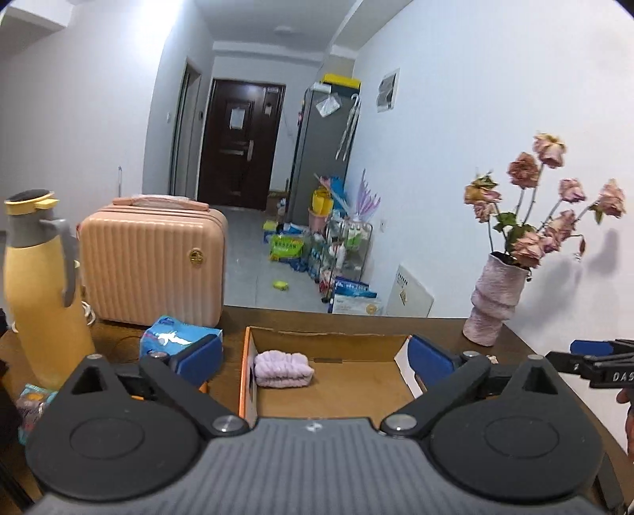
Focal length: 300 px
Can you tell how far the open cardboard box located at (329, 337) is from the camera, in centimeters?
The camera is 55.7 centimeters from the open cardboard box located at (329, 337).

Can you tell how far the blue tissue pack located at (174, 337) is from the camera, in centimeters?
The camera is 46.0 centimeters from the blue tissue pack located at (174, 337).

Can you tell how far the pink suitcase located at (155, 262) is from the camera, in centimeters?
The camera is 48.9 centimeters from the pink suitcase located at (155, 262).

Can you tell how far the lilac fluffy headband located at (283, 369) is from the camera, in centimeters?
The camera is 47.8 centimeters from the lilac fluffy headband located at (283, 369).

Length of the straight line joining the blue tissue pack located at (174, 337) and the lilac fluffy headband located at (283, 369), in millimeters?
That's roughly 197 millimeters.

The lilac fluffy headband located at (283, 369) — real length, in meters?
About 0.100 meters, I think.

